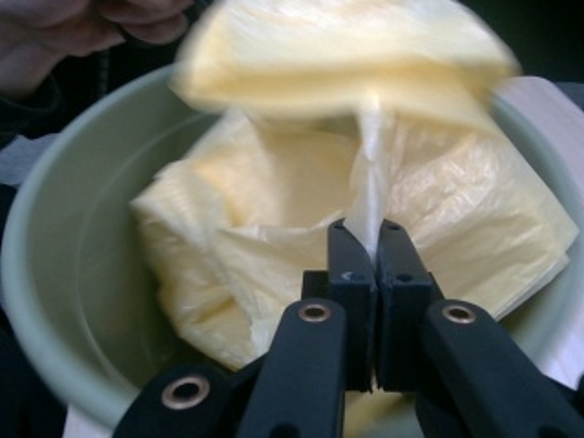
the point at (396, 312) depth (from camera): 7.5 cm
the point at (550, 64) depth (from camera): 134.1 cm
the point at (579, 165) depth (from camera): 43.5 cm
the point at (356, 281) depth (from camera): 7.7 cm
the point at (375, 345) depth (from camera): 8.0 cm
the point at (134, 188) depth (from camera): 21.1 cm
